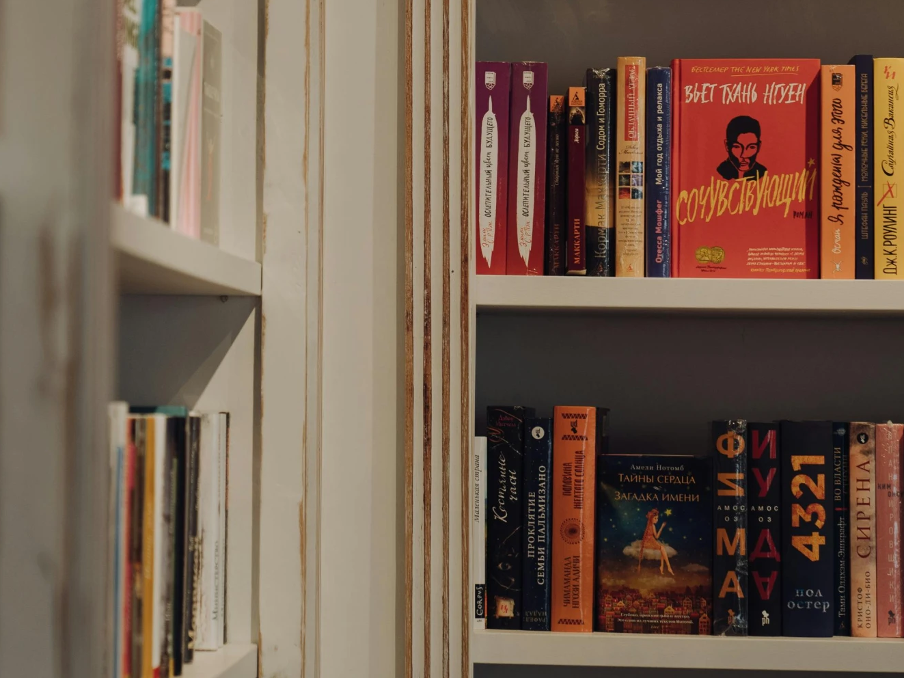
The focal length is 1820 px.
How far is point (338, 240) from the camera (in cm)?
171.4
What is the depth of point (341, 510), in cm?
169.7
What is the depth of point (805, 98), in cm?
177.2
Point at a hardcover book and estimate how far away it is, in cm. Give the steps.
Pixel: (746, 169)
Opposite edges: (744, 59), (747, 277)
Span in pixels = sqrt((747 - 744)^2 + (277 - 59)^2) = 218 px
True span: about 21.0 cm
Distance = focal length * true span / span in pixels = 1820 * 21.0 / 218 = 175.3 cm
